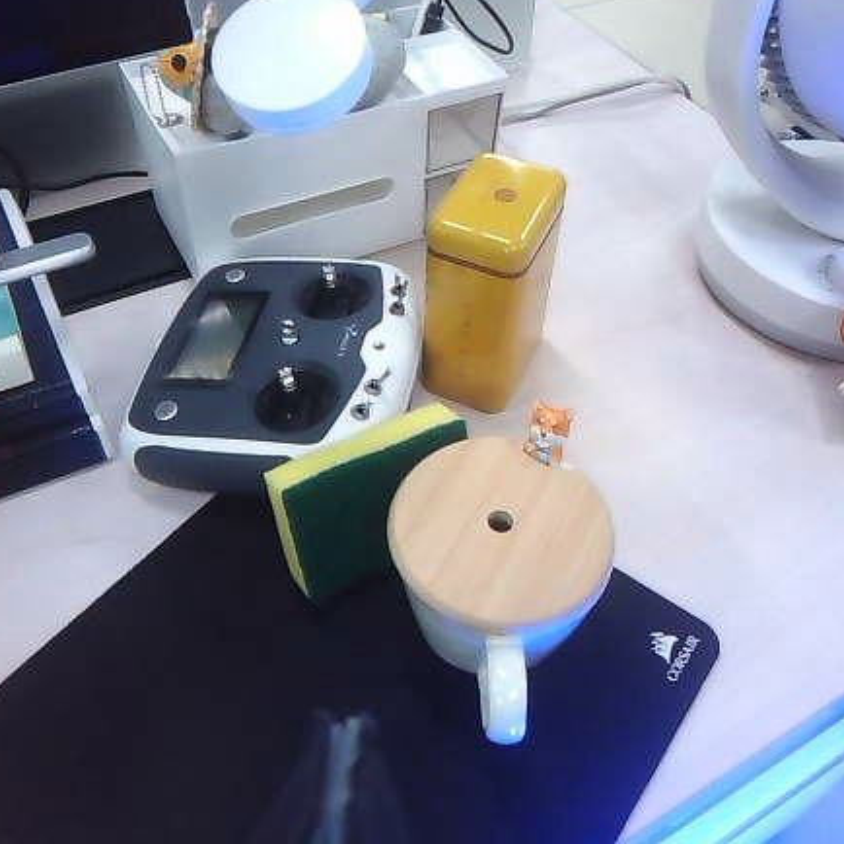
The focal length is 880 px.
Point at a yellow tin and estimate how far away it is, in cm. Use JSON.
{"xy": [491, 300], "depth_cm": 49.5}
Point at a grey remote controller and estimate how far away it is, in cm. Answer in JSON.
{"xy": [279, 368], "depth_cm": 50.7}
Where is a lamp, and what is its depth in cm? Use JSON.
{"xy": [317, 57], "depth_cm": 36.5}
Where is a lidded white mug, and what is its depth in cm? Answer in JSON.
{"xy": [500, 541], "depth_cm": 39.8}
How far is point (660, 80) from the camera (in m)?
0.846
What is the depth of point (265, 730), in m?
0.420
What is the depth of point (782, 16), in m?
0.512
